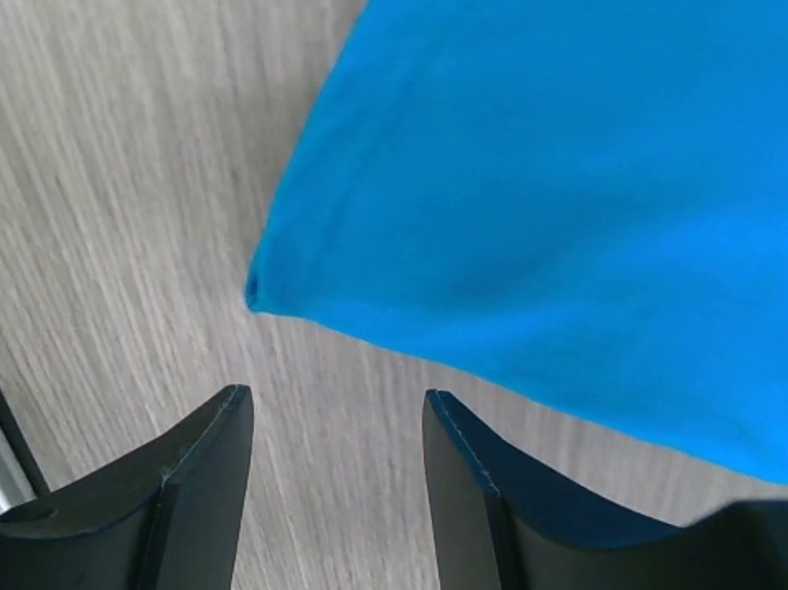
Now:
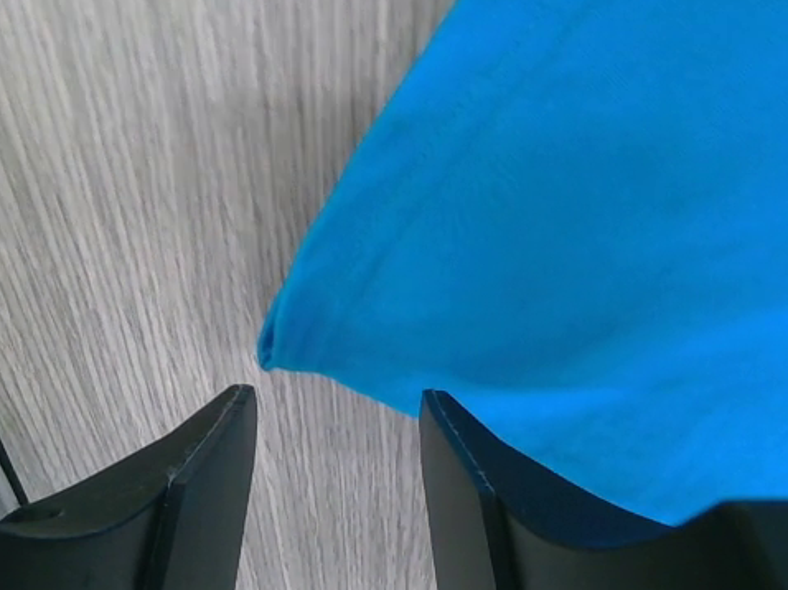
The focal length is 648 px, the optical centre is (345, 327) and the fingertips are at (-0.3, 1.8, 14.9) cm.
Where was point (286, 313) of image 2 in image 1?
[267, 261]
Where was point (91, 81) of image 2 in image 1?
[78, 67]
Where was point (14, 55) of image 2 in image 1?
[9, 50]
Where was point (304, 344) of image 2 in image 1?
[286, 288]
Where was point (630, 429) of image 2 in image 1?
[599, 334]
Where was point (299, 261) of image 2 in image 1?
[274, 211]
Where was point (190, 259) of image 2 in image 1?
[178, 223]
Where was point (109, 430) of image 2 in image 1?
[116, 398]
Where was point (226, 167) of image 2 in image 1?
[203, 134]
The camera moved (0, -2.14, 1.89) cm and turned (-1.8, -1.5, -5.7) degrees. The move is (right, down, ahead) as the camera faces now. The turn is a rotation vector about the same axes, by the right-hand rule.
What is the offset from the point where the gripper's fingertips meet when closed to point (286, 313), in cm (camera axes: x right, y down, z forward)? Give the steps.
Same point in image 1: (267, 261)
Lens distortion: small
With the camera's turn undone = (267, 261) rotated by (1.8, 1.5, 5.7) degrees = (292, 234)
Disparity in y = 234 − 313 = -79 px
Pixels from centre = 234 − 327 = -93 px
Depth = (focal length × move down − pixels from centre × move ahead) ÷ disparity = (648 × (-2.14) − (-93) × 1.89) ÷ (-79) = (-1386.72 − (-175.77)) ÷ (-79) = -1210.95 ÷ (-79) = 15.3 cm
Right of the camera = (x − centre x) × depth ÷ focal length = (286 − 345) × 15.3 ÷ 648 = -1.4 cm
Down from the camera = (y − centre y) × depth ÷ focal length = (313 − 327) × 15.3 ÷ 648 = -0.3 cm
From the fingertips = (right, down, depth) − fingertips = (-1.4, -0.3, 15.3) − (-0.3, 1.8, 14.9) = (-1.1, -2.1, 0.4) cm
Between the fingers? no
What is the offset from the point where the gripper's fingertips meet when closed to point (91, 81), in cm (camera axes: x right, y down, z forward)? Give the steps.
Same point in image 1: (78, 67)
Lens distortion: small
With the camera's turn undone = (78, 67) rotated by (1.8, 1.5, 5.7) degrees = (122, 21)
Disparity in y = 21 − 81 = -60 px
Pixels from centre = 21 − 327 = -306 px
Depth = (focal length × move down − pixels from centre × move ahead) ÷ disparity = (648 × (-2.14) − (-306) × 1.89) ÷ (-60) = (-1386.72 − (-578.34)) ÷ (-60) = -808.38 ÷ (-60) = 13.5 cm
Right of the camera = (x − centre x) × depth ÷ focal length = (91 − 345) × 13.5 ÷ 648 = -5.3 cm
Down from the camera = (y − centre y) × depth ÷ focal length = (81 − 327) × 13.5 ÷ 648 = -5.1 cm
From the fingertips = (right, down, depth) − fingertips = (-5.3, -5.1, 13.5) − (-0.3, 1.8, 14.9) = (-5.0, -6.9, -1.4) cm
Between the fingers? no
